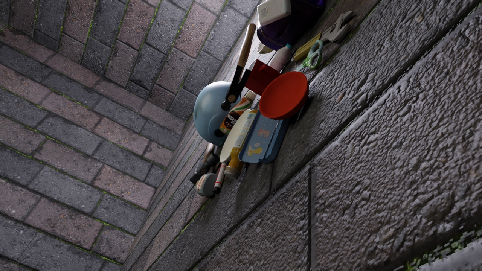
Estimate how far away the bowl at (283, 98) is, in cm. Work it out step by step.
Edges: (261, 95), (308, 95)
True span ≈ 10.2 cm
Span in the image = 308 - 261 = 47 px
Focal length ≈ 350 px
Depth = focal length × true span / span in the image = 350 × 10.2 / 47 = 76.0 cm
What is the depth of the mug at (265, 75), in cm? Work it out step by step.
Edges: (247, 68), (270, 82)
True span ≈ 7.6 cm
Span in the image = √((270 - 247)² + (82 - 68)²) = 27 px
Depth = focal length × true span / span in the image = 350 × 7.6 / 27 = 98.5 cm
